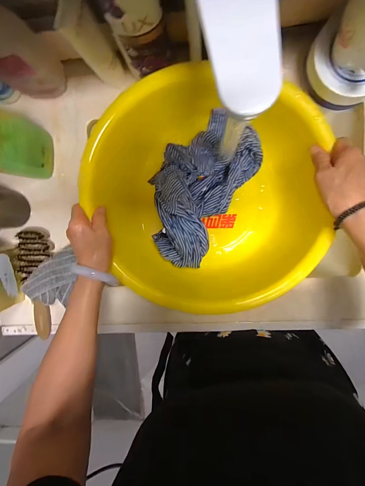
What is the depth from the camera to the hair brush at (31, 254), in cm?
47.3
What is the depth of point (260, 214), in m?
0.37
